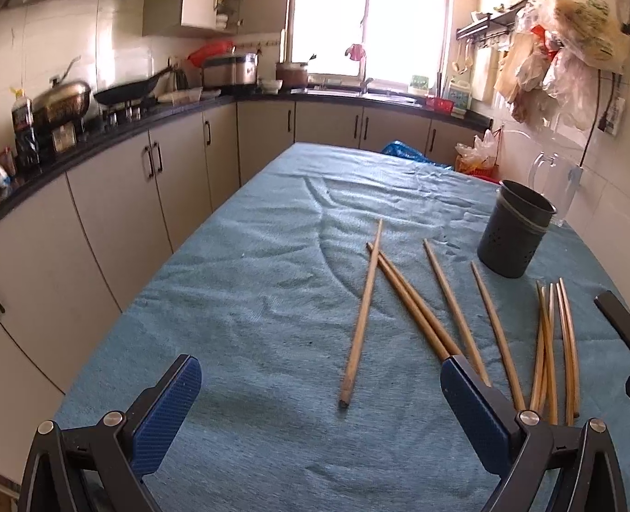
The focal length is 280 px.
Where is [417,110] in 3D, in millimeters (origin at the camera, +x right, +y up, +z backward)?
(535, 786, -1292)

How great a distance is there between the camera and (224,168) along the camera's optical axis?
152.2 cm

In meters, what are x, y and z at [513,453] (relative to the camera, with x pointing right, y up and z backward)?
(0.054, -0.052, -0.048)

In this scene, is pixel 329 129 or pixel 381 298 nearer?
pixel 381 298

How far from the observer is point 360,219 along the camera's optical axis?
0.365 metres

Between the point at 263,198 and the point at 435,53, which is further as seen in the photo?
the point at 435,53

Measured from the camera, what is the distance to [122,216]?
811 mm

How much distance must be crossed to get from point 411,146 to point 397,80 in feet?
2.440

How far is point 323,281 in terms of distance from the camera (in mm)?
265

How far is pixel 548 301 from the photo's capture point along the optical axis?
0.848ft

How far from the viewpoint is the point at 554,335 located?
0.217m

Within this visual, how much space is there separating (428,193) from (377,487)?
460 mm

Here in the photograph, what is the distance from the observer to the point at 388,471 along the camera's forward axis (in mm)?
126

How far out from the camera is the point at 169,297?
0.756 feet

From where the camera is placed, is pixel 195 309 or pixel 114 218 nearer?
pixel 195 309

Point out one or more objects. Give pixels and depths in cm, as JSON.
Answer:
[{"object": "table", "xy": [255, 291], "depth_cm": 24.7}, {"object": "single chopstick", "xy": [363, 314], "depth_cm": 22.6}, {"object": "dark cylindrical utensil holder", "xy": [515, 229], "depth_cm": 26.2}]

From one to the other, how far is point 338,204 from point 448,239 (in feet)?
0.529

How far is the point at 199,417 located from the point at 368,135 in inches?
60.42
